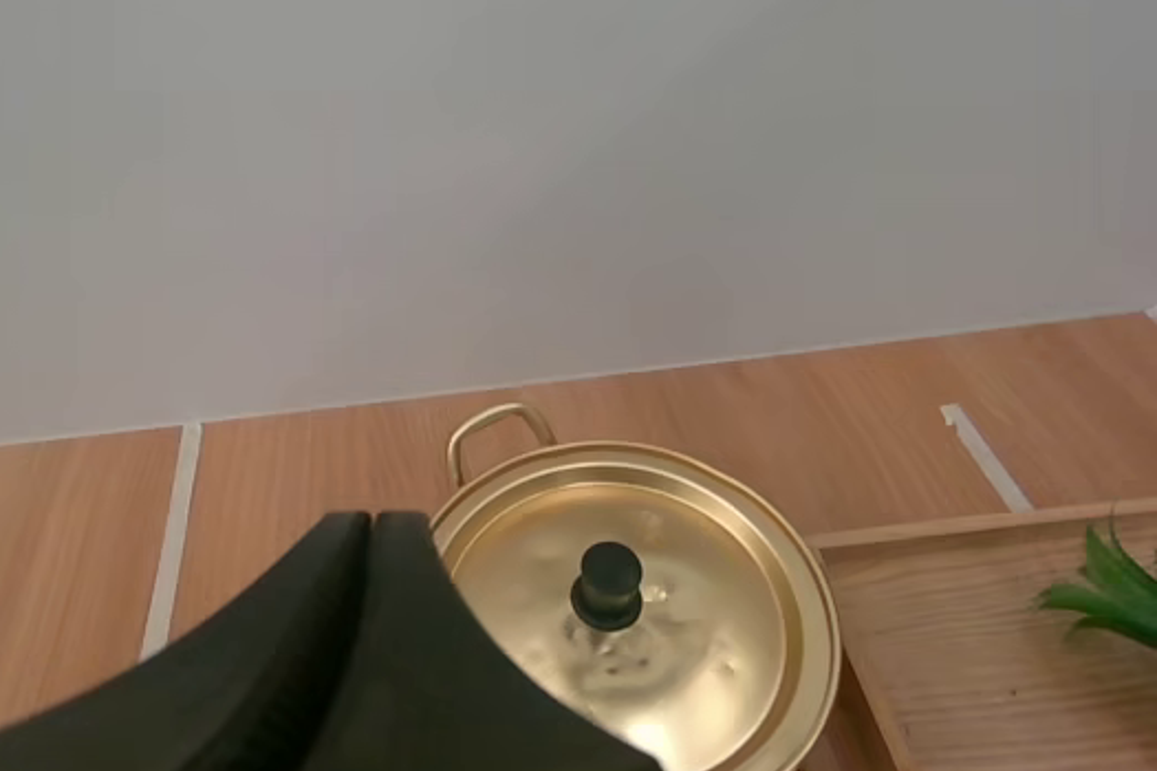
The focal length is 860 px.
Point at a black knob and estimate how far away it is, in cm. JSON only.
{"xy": [607, 595], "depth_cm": 32.0}
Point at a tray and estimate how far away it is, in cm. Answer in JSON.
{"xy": [1008, 743], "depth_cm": 35.1}
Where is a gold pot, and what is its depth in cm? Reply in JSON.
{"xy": [704, 661], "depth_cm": 32.2}
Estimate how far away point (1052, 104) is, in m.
0.45
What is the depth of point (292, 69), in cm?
39.7
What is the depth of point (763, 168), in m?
0.46
